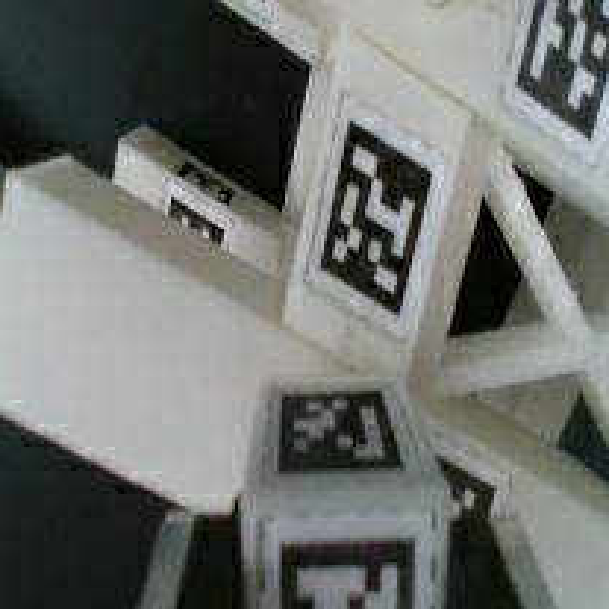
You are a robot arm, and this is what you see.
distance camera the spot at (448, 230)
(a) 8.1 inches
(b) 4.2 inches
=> b
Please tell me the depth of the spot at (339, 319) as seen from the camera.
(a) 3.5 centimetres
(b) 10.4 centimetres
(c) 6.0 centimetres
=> b
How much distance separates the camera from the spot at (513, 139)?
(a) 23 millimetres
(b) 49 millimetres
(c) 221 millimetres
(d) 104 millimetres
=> d
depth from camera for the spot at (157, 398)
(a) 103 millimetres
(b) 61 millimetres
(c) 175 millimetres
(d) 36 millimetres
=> a
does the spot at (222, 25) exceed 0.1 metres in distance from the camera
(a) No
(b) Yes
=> b
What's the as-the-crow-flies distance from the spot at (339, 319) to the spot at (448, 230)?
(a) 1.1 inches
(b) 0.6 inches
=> a
